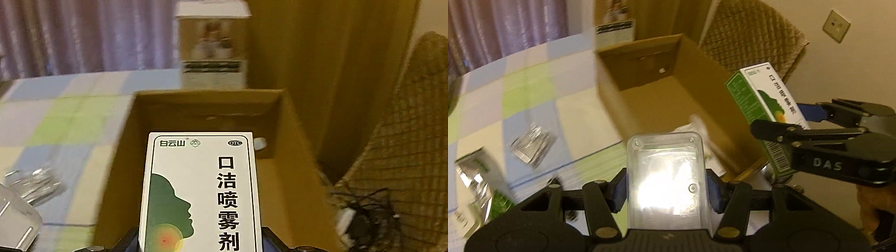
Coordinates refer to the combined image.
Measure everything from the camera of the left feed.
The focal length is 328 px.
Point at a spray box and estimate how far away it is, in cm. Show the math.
Position in the image: (203, 225)
Edge pixels: (139, 230), (261, 226)
Apparent size = √((261 − 139)² + (230 − 226)²) = 122 px
Physical size ≈ 5.0 cm
Distance = focal length × physical size ÷ apparent size = 328 × 5.0 ÷ 122 = 13.4 cm
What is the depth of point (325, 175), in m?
0.998
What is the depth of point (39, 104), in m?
0.680
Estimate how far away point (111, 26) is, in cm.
155.0
